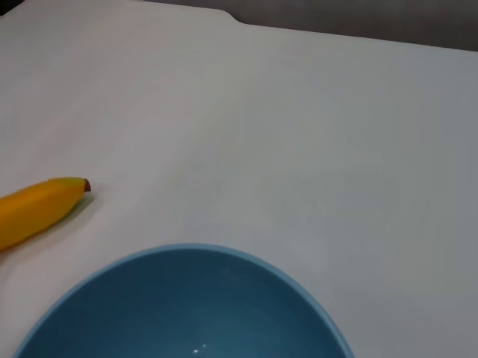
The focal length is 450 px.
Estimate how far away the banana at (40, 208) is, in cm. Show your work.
Physical size ≈ 3.5 cm
Opposite edges: (31, 186), (49, 226)
Apparent size = √((49 - 31)² + (226 - 186)²) = 44 px
Distance = focal length × physical size / apparent size = 450 × 3.5 / 44 = 35.8 cm
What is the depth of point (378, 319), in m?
0.271
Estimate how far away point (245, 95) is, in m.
0.459
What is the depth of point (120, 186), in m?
0.399
